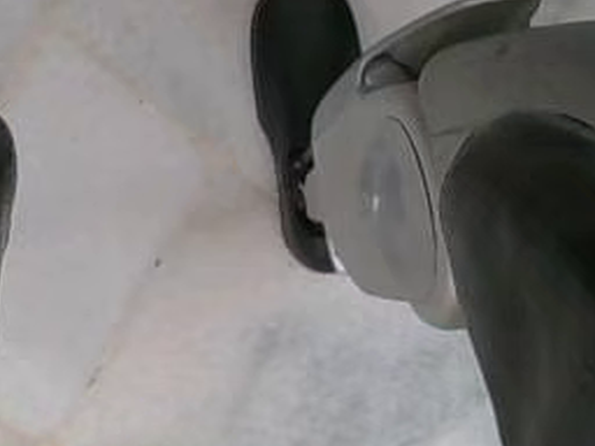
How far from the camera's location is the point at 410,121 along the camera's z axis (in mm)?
309

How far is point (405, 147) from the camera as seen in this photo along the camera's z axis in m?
0.31

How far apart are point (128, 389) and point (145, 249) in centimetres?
9.9

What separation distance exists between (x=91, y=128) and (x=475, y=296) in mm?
513

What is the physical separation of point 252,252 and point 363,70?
287 millimetres

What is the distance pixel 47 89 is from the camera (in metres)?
0.58

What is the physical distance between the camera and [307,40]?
0.57m

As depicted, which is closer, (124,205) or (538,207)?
(538,207)

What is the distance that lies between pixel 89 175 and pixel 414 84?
1.072ft

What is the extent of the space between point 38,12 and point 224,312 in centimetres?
23.0

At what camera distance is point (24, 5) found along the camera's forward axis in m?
0.56

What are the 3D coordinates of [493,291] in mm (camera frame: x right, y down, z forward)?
(19, 6, 96)

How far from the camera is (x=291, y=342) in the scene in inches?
25.05

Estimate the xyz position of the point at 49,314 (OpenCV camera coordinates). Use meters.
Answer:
(-0.165, 0.061, 0.615)

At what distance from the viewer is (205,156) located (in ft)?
1.97

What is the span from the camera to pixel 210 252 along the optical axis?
2.015 ft

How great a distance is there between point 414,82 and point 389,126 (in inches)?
0.67

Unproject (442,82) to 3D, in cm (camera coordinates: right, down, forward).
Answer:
(4.3, -4.3, 29.1)

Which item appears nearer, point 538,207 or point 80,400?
point 538,207

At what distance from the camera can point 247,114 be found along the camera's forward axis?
59.7 centimetres
